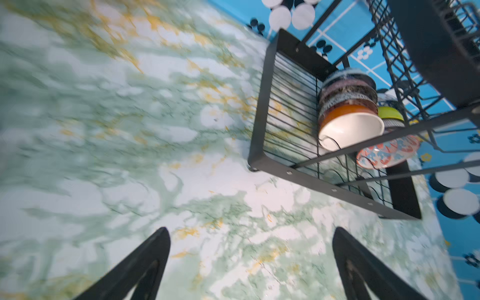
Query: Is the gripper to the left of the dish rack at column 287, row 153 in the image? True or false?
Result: True
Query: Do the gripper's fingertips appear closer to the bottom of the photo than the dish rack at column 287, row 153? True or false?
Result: True
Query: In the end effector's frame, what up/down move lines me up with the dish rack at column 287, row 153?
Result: 3.4 inches down
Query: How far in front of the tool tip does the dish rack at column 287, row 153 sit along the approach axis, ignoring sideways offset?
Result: 9.2 inches
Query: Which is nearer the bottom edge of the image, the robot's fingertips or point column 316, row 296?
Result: Point column 316, row 296
